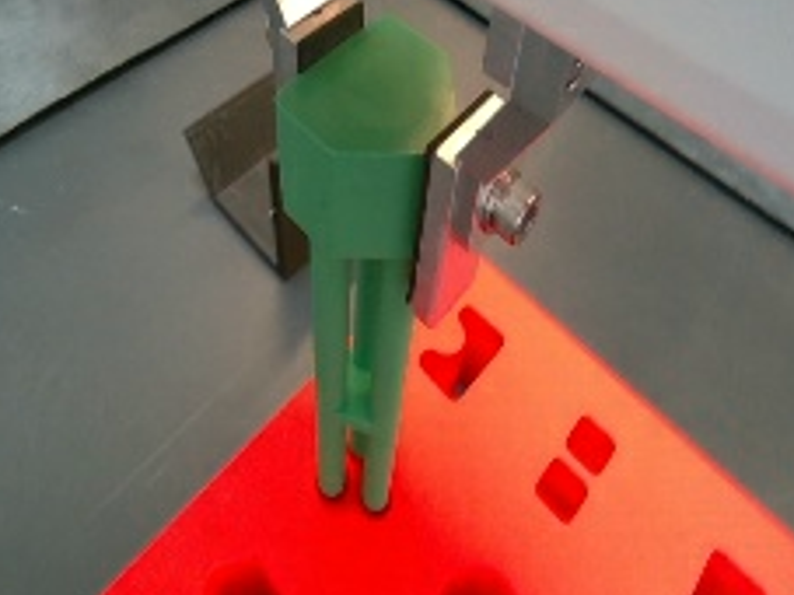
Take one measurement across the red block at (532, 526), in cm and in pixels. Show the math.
True size ≈ 26.4 cm
Edge pixels: (169, 526), (781, 526)
Size in pixels = 781 - 169 = 612 px
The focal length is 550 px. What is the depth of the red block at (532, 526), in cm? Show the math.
Depth = focal length * true size / size in pixels = 550 * 26.4 / 612 = 23.7 cm
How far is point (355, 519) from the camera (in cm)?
23.6
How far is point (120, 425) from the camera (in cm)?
31.1
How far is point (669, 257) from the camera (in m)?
0.376
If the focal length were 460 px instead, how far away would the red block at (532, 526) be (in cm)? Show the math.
Depth = focal length * true size / size in pixels = 460 * 26.4 / 612 = 19.8 cm
